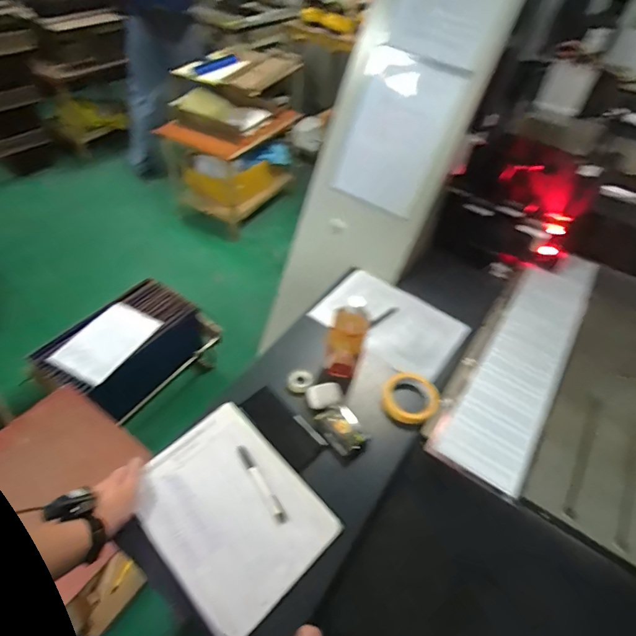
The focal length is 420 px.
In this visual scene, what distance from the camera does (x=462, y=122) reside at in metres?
0.854

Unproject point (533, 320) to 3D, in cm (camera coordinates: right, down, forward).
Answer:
(49.1, 0.6, 95.2)

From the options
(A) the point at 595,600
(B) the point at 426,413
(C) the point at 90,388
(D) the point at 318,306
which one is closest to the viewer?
(A) the point at 595,600

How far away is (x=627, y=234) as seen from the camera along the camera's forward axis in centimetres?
145.1

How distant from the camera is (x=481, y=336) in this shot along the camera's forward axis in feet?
2.993

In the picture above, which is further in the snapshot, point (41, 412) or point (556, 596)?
point (41, 412)

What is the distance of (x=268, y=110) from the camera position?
7.207 feet

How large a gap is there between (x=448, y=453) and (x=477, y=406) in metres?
0.126

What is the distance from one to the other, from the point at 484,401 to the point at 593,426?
0.208 m

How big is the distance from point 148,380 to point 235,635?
1.092 m

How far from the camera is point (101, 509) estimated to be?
0.593 m

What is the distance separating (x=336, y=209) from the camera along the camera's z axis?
1.027m

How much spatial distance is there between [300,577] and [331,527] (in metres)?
0.078

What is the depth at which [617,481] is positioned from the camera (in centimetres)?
71.5

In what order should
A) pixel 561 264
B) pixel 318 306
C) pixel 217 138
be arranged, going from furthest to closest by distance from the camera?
pixel 217 138 > pixel 561 264 > pixel 318 306

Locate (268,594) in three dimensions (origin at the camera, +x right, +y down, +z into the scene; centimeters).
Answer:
(-6.7, 37.4, 56.4)

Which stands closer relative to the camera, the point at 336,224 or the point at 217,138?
the point at 336,224

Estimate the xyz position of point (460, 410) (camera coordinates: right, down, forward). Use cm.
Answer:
(26.6, 17.3, 78.0)

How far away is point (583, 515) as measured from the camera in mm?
672

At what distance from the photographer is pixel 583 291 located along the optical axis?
1.025 meters

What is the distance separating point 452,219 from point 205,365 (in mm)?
1177

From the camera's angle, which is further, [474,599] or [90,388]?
[90,388]

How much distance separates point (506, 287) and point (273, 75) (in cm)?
168.8
